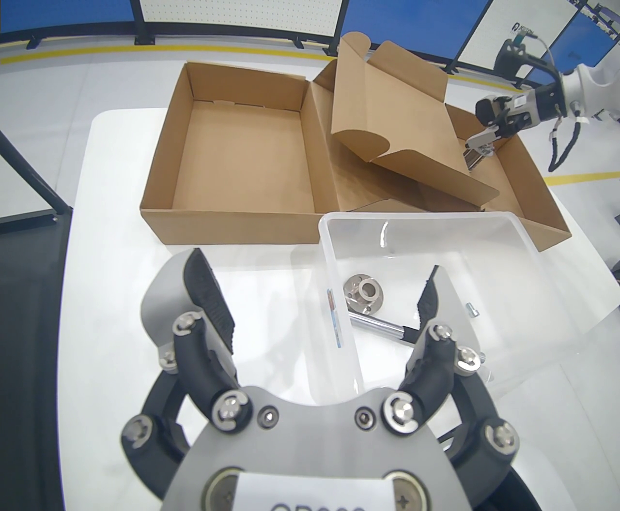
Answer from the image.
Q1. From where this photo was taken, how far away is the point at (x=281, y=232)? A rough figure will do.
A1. 12 in

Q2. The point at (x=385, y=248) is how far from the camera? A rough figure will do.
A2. 13 in

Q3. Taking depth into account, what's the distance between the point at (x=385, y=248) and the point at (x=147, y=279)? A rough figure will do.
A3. 13 in

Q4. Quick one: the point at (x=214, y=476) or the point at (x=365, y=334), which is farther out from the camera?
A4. the point at (x=365, y=334)

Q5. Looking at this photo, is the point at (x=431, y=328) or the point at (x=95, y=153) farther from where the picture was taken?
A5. the point at (x=95, y=153)

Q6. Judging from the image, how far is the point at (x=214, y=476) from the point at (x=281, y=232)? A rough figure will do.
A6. 11 in

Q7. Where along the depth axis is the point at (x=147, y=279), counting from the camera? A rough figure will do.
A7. 11 in

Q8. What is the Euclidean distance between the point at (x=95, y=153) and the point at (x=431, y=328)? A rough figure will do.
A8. 19 in

